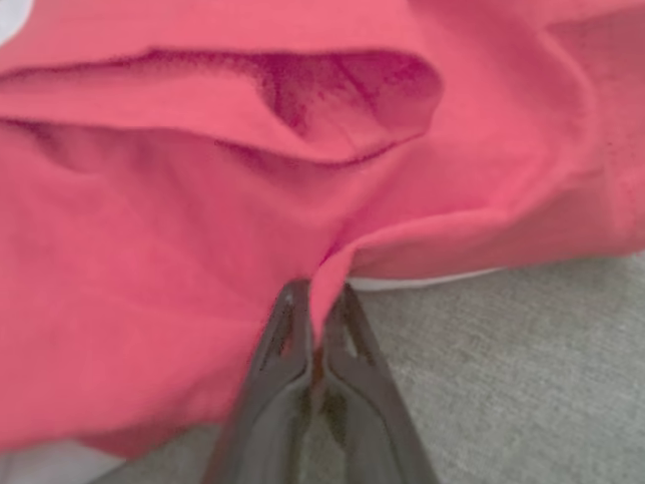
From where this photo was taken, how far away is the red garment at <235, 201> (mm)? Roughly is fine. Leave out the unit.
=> 96
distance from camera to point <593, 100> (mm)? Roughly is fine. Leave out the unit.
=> 99
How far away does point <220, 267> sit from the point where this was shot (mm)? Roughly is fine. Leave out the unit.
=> 98
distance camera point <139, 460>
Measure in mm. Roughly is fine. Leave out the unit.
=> 90
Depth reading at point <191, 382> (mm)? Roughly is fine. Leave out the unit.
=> 86
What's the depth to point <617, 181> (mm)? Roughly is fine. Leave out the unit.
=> 102
